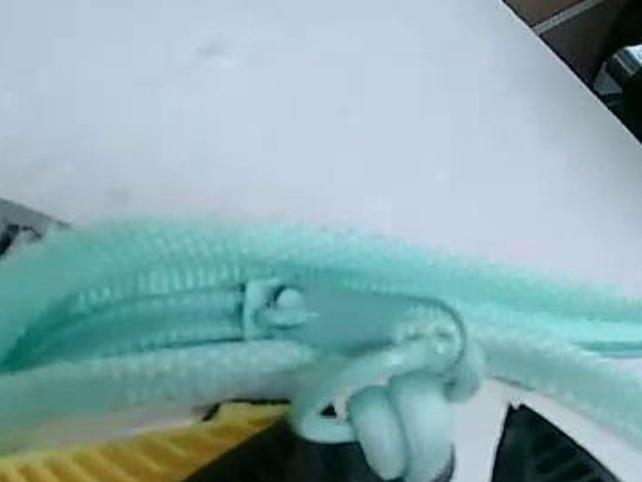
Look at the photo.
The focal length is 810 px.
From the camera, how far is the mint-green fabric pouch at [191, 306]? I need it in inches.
4.5
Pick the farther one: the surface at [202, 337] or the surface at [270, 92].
surface at [270, 92]
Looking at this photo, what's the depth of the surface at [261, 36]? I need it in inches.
17.2
